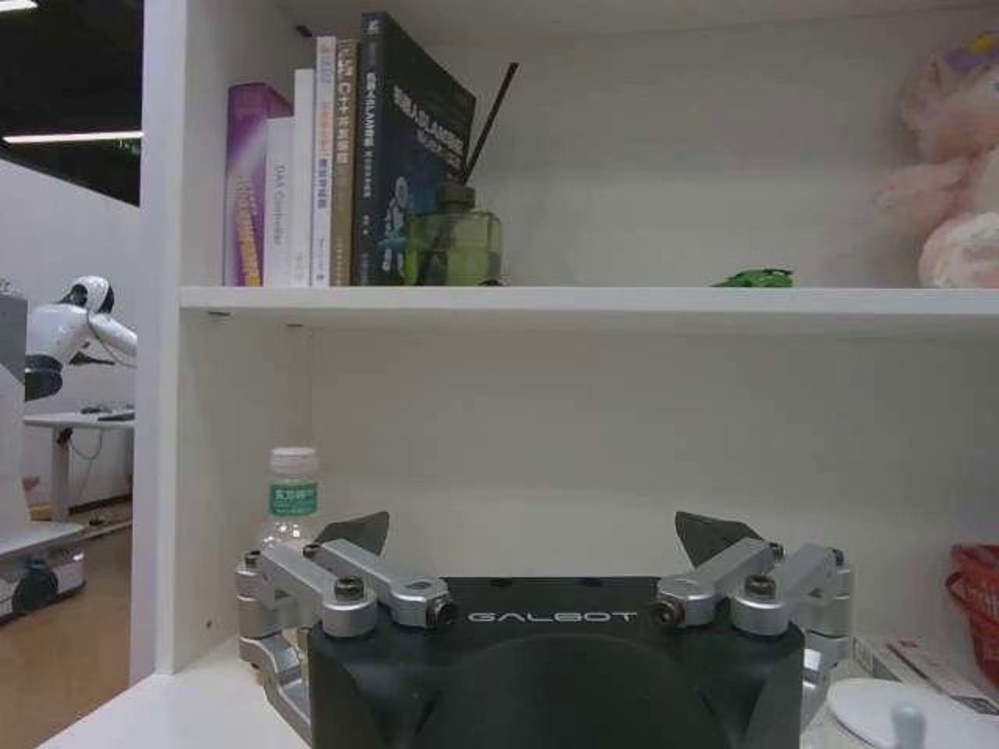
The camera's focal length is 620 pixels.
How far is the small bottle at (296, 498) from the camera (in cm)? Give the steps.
Real span ≈ 3.9 cm
Edge pixels: (271, 496), (317, 500)
Span in pixels = √((317 - 271)² + (500 - 496)²) = 46 px
Depth = focal length · real span / span in pixels = 620 · 3.9 / 46 = 52.6 cm
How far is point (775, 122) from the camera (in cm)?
66.3
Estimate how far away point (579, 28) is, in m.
0.687
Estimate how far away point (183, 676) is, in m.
0.539
